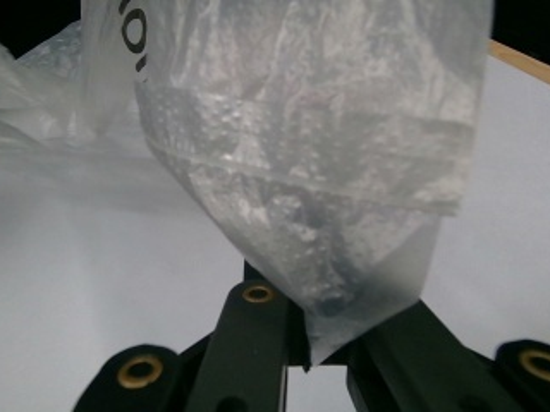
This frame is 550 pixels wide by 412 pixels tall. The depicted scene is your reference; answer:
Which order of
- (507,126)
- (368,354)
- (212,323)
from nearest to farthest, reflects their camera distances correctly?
1. (368,354)
2. (212,323)
3. (507,126)

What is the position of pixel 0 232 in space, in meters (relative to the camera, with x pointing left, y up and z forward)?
(0.226, -0.022, 0.299)

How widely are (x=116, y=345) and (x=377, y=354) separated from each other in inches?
8.33

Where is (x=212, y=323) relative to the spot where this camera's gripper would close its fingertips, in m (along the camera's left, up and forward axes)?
(0.045, -0.065, 0.118)

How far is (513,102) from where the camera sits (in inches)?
12.69

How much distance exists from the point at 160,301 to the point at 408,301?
0.204 metres

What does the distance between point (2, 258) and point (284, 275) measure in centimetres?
29.8

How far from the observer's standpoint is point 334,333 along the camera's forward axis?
2.76 inches

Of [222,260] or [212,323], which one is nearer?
[212,323]

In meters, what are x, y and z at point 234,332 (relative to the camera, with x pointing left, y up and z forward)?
(0.007, -0.022, 0.064)

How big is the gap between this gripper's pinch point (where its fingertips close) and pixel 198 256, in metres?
0.165

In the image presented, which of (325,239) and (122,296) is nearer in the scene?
(325,239)

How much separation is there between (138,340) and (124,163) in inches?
6.42

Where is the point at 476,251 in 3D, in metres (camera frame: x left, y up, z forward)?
(-0.128, -0.029, 0.239)

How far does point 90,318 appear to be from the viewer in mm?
242

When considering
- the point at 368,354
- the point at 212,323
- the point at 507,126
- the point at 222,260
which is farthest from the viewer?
the point at 507,126

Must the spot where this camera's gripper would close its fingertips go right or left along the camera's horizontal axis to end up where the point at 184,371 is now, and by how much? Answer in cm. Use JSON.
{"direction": "left", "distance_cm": 2.0}

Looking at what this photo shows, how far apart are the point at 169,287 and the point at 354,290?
0.201m

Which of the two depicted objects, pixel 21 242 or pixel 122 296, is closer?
pixel 122 296

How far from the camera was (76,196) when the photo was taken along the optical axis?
316 millimetres

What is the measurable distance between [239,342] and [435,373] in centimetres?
3.0

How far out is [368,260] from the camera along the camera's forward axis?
7.3 centimetres

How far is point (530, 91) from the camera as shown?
0.328 m

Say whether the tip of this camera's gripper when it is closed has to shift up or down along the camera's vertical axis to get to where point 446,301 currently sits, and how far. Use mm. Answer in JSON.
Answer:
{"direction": "down", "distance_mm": 48}

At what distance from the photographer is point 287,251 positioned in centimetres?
7.6

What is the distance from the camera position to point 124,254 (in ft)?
0.892

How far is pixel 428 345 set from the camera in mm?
61
